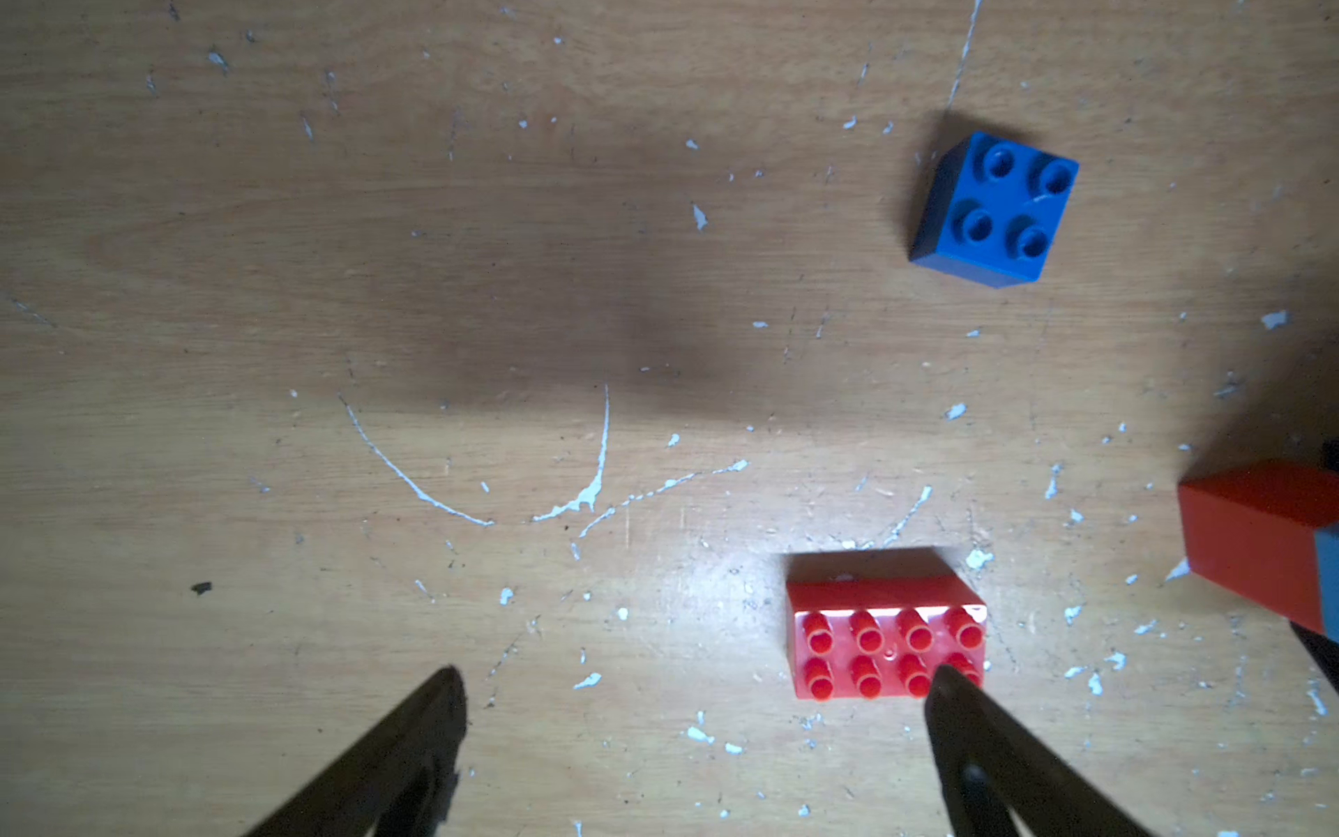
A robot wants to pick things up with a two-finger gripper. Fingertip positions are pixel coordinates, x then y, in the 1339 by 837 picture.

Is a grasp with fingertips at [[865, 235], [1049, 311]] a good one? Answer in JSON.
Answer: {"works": true}

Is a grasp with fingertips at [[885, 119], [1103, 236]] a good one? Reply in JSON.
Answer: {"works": true}

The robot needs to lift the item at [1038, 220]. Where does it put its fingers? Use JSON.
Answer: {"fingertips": [[896, 195], [1060, 244]]}

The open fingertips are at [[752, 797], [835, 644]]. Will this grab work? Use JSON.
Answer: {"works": false, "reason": "finger_hits_object"}

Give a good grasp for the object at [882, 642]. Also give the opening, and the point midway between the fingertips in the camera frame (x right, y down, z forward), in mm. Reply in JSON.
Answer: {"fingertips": [[733, 576], [953, 673]], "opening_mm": 90, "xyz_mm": [62, 71, 173]}

